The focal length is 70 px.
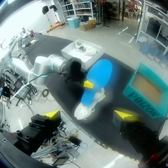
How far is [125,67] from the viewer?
2.083 ft

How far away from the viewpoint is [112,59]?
0.705 meters

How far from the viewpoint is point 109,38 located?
2.130 m

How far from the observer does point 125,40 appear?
6.602ft

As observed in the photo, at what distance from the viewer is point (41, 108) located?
1.394 m

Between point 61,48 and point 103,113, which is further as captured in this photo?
point 61,48

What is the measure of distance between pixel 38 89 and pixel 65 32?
2.902 meters

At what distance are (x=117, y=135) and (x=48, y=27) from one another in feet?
17.606

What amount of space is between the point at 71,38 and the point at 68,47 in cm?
222.0

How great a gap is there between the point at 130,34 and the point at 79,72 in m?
3.468

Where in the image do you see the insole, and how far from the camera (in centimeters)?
[95, 82], 29.1 centimeters

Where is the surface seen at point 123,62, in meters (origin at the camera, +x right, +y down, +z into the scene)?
(0.998, -0.560, 1.621)

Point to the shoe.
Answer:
[87,106]

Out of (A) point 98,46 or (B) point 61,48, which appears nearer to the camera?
(A) point 98,46

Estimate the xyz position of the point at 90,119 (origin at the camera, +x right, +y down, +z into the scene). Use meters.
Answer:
(0.045, 0.258, 0.497)

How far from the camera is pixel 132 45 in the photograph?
6.084ft

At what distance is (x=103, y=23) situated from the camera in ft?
8.391

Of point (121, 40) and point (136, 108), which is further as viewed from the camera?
point (121, 40)

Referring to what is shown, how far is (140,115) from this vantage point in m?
0.425
